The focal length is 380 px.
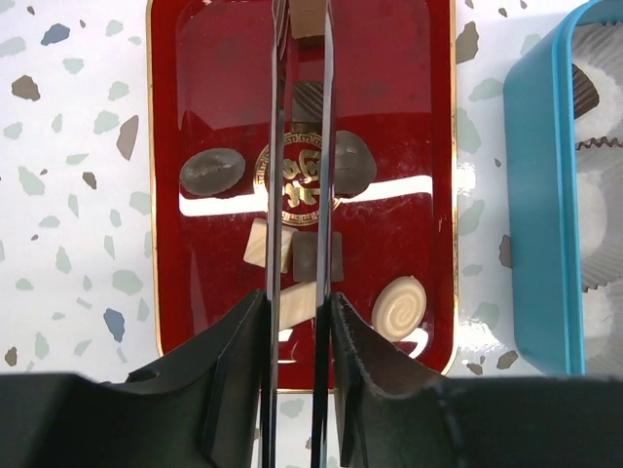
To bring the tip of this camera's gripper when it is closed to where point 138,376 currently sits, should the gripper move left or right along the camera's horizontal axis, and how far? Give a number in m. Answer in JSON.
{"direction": "left", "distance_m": 0.025}

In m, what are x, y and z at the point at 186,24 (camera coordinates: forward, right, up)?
(0.226, -0.079, 0.127)

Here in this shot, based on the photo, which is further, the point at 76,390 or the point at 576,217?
the point at 576,217

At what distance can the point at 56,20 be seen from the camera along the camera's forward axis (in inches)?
9.20

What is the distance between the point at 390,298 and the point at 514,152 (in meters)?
0.10

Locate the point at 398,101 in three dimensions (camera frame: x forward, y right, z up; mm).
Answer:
(219, 47, 78)

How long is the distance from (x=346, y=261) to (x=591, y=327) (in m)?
0.14

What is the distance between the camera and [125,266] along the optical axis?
23.5cm

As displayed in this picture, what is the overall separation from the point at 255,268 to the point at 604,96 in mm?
219

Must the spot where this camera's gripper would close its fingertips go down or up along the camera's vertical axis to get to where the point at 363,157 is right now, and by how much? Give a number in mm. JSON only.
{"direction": "up", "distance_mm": 67}

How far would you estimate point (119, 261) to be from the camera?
0.23 m

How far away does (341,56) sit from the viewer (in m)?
0.22

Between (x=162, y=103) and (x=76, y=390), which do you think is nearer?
(x=76, y=390)

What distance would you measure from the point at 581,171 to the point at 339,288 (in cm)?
15.1

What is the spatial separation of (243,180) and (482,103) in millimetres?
146

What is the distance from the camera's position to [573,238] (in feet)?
0.53

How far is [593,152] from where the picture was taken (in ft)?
0.63

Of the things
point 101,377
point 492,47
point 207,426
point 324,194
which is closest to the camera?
point 207,426

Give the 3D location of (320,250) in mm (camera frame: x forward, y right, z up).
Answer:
(150, 1, -5)

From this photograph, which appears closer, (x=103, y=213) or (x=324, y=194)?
(x=324, y=194)

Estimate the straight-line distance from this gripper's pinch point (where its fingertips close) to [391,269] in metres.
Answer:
0.09

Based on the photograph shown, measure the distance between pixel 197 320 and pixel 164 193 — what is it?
0.257 feet

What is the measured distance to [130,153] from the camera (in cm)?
23.3

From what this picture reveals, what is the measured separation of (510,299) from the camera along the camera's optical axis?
220 millimetres

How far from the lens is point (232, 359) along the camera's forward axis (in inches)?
3.28

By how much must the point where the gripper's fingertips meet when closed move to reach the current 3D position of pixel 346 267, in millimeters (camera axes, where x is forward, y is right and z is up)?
(75, 25, 7)

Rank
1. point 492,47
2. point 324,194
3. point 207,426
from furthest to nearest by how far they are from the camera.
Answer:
1. point 492,47
2. point 324,194
3. point 207,426
